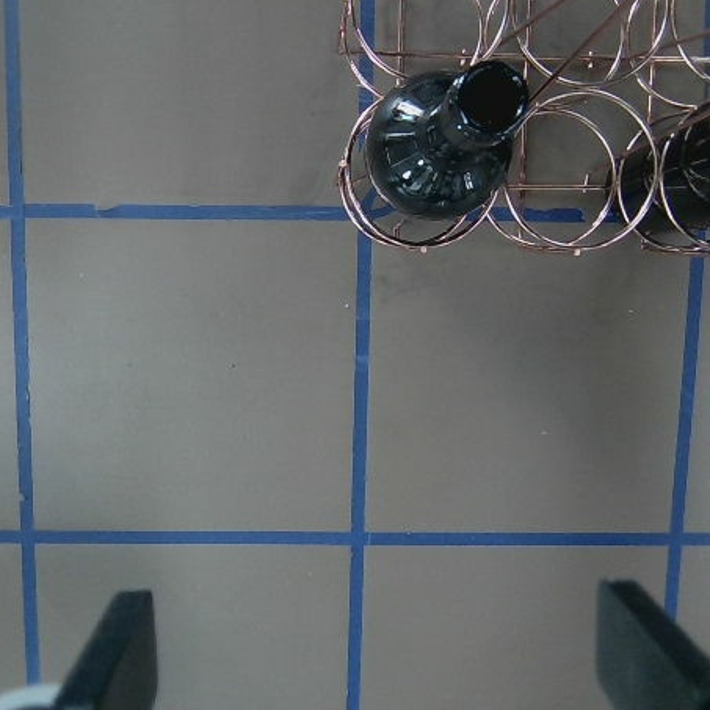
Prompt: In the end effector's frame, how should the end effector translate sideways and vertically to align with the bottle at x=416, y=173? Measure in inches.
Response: You'd move 1.3 inches to the right and 4.6 inches up.

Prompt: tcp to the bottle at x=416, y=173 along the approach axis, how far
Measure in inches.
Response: The bottle at x=416, y=173 is 7.6 inches ahead.

